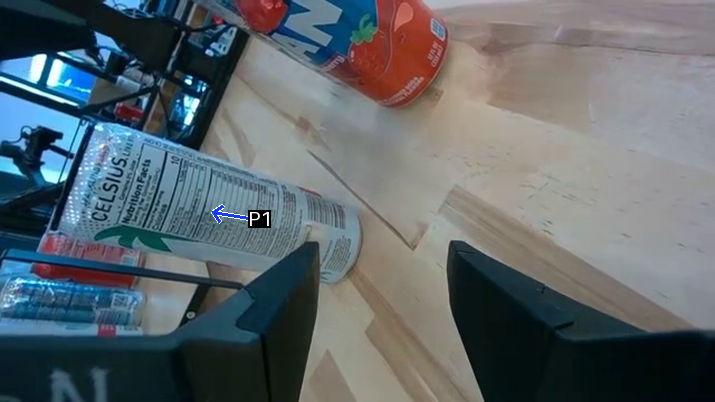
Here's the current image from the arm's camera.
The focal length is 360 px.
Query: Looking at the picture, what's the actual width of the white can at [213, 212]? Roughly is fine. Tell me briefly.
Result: Best guess: 0.05 metres.
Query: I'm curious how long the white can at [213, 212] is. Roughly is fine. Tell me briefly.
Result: About 0.15 metres, I think.
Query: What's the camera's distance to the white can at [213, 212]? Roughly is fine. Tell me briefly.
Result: Maybe 0.18 metres.
